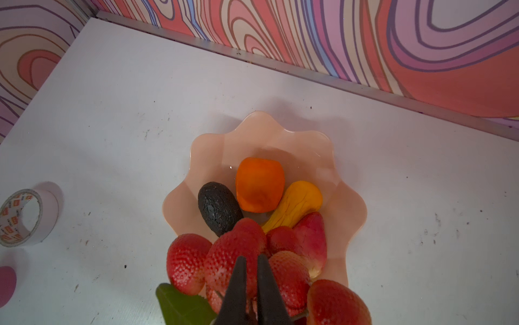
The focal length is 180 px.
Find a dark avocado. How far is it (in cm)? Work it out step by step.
Pixel: (219, 205)
Edges: (202, 216), (234, 197)
Apparent size = √((234 − 202)² + (216 − 197)²) = 37 px
True size ≈ 4.8 cm
Distance from the camera = focal length × true size / apparent size = 180 × 4.8 / 37 = 23.4 cm
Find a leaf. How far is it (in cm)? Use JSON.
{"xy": [186, 309], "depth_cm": 12.4}
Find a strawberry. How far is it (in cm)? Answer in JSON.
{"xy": [190, 247], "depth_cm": 13.7}
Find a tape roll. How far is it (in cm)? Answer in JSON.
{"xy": [38, 201], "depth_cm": 31.9}
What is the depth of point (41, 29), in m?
0.43
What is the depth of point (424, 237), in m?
0.26
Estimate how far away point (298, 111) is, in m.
0.33
